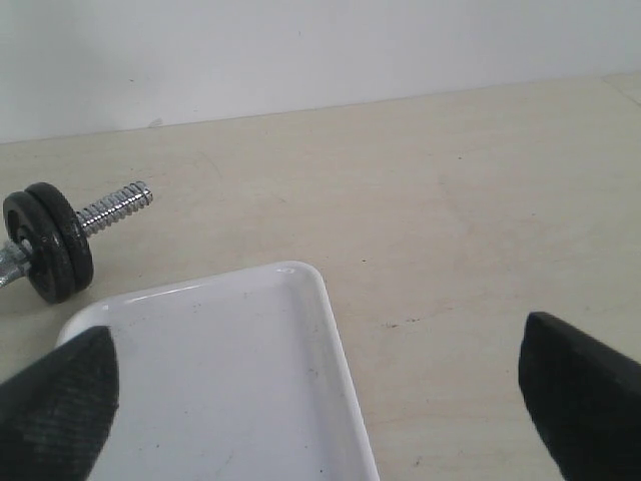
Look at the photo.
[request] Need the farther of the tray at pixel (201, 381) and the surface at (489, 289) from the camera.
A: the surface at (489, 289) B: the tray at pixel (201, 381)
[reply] A
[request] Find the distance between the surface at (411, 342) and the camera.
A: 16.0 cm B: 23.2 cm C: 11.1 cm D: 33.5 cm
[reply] D
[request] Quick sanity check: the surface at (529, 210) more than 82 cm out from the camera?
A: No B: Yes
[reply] A
